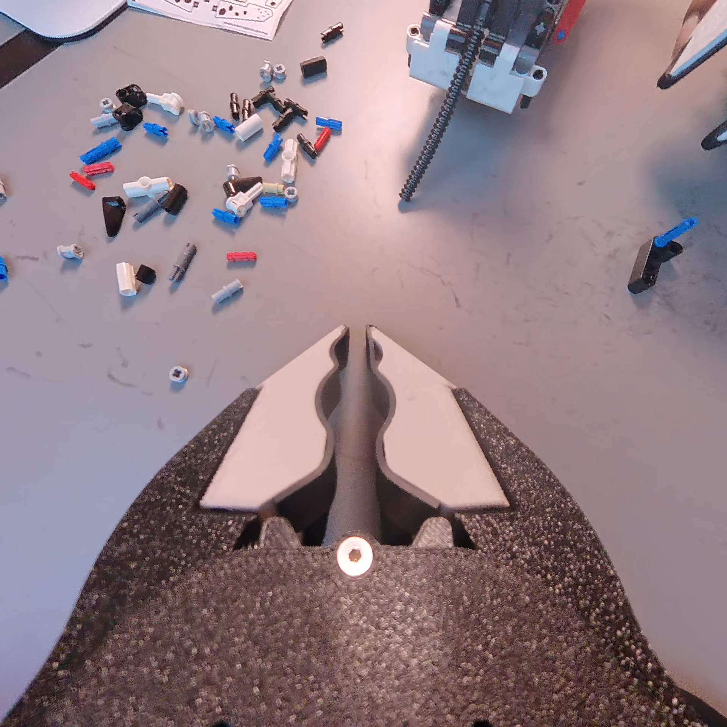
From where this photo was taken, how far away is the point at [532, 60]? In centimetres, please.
13.8 centimetres
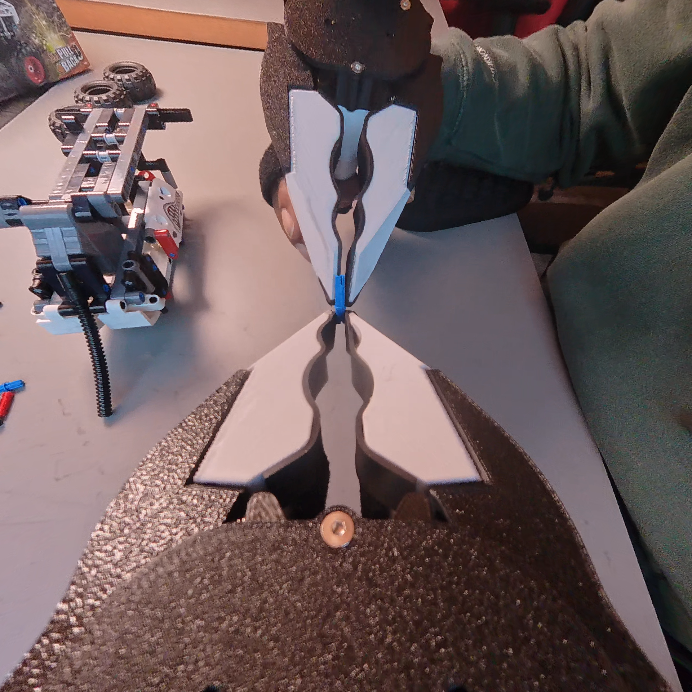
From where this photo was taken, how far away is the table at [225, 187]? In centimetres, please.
30.5 centimetres
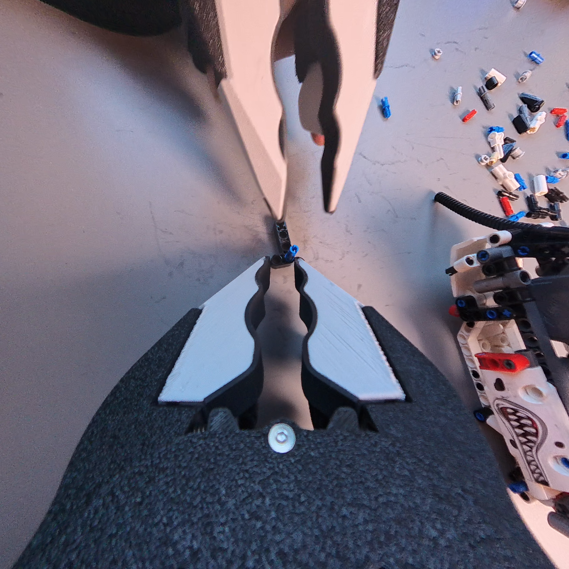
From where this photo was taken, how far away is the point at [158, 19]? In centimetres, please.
17.0 centimetres
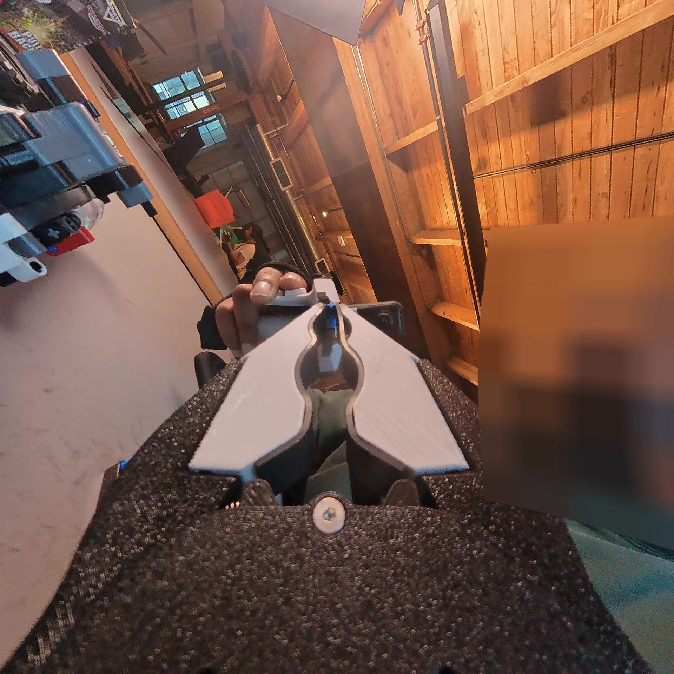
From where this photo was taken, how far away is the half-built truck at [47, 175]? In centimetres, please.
10.8 centimetres
